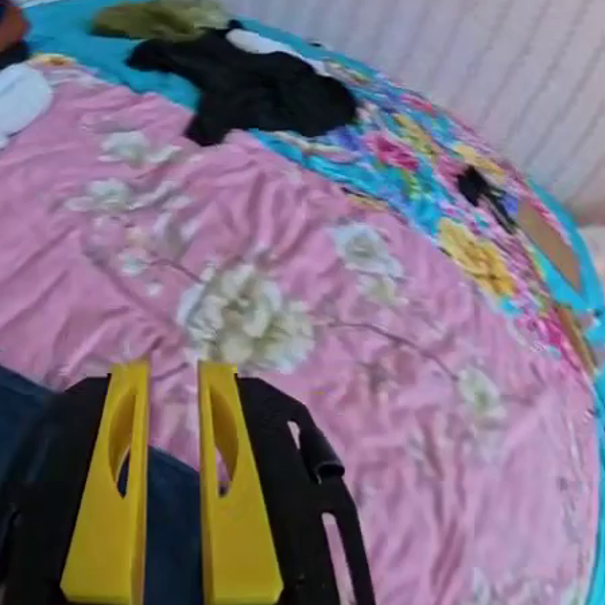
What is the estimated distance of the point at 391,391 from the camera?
409mm

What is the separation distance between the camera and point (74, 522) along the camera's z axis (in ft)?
0.177

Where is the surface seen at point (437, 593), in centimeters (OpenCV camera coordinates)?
(15.2, 26.0, 29.4)

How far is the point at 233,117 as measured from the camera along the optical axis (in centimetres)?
63.6

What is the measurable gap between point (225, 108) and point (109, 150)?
0.255 metres

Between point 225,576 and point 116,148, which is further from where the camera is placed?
point 116,148

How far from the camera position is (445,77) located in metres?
1.258

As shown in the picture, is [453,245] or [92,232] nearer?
[92,232]

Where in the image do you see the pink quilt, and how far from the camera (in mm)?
(280, 244), 474 mm

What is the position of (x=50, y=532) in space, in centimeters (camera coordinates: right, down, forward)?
(-4.4, 4.3, 5.0)

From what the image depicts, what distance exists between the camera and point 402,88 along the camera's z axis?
1.277 metres

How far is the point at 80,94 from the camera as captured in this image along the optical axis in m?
0.538

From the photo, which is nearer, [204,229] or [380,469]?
[380,469]

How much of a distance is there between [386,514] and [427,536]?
0.188 ft

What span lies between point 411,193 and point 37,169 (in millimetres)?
640

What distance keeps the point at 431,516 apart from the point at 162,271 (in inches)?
14.86

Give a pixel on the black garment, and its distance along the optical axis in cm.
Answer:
[249,85], 73.4 cm

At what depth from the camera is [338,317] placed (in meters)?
0.442

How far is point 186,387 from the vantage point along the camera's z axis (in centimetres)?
31.5
